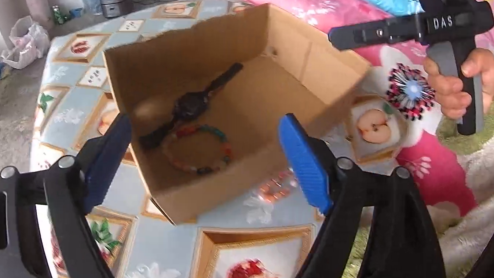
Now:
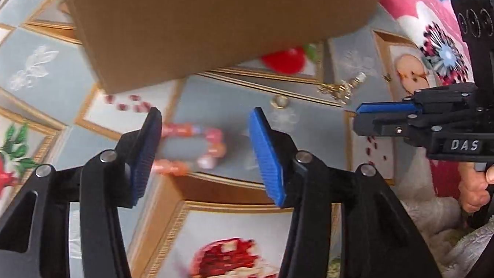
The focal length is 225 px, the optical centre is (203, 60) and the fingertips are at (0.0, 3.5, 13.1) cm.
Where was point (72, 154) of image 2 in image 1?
[144, 234]
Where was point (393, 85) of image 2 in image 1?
[354, 142]
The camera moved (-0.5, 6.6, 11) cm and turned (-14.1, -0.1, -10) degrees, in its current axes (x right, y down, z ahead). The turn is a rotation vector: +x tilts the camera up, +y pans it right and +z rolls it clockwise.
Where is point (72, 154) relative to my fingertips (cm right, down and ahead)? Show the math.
Match in image 1: (144, 234)
Lens distortion: too large to triangulate
Estimated depth ≈ 12.8 cm
Right of the camera ≈ -9.1 cm
Down from the camera ≈ 6.6 cm
From the fingertips = (right, down, depth) − fingertips = (-9.1, 6.6, 12.8) − (0.0, 3.5, 13.1) = (-9.1, 3.1, -0.3) cm
If I closed now, would that point be between the fingertips? no
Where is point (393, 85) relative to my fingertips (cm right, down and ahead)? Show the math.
Match in image 1: (354, 142)
Lens distortion: too large to triangulate
Estimated depth ≈ 19.1 cm
Right of the camera ≈ 22.1 cm
Down from the camera ≈ 3.0 cm
From the fingertips = (right, down, depth) − fingertips = (22.1, 3.0, 19.1) − (0.0, 3.5, 13.1) = (22.1, -0.5, 6.0) cm
If I closed now, would that point be between the fingertips? no
